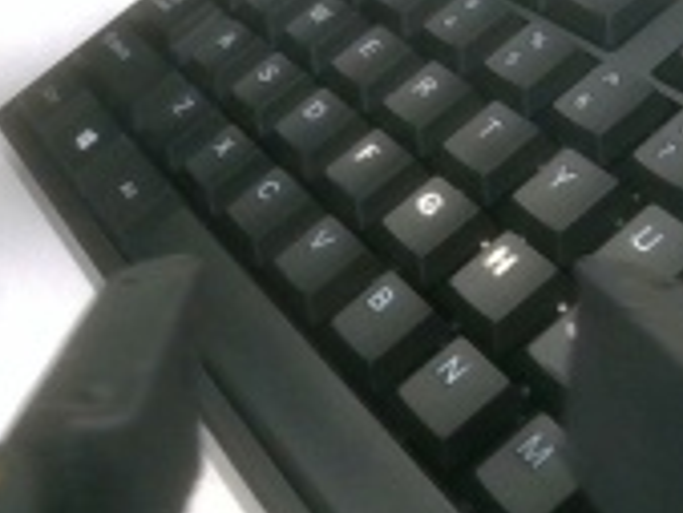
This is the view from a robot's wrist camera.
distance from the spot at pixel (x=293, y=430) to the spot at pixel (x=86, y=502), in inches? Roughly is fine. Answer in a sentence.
The distance from the spot at pixel (x=293, y=430) to the spot at pixel (x=86, y=502) is 3 in.
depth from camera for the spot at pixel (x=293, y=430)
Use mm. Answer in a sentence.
The distance from the camera to the spot at pixel (x=293, y=430) is 146 mm.
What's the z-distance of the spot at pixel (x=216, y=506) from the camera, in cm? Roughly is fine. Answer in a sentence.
The distance from the camera to the spot at pixel (x=216, y=506) is 16 cm.
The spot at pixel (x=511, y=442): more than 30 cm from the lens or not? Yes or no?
No.
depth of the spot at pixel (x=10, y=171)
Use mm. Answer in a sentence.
The spot at pixel (x=10, y=171) appears at a camera distance of 237 mm.
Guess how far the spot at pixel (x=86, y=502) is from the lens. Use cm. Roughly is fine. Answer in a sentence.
Measured from the camera, the spot at pixel (x=86, y=502) is 7 cm away.
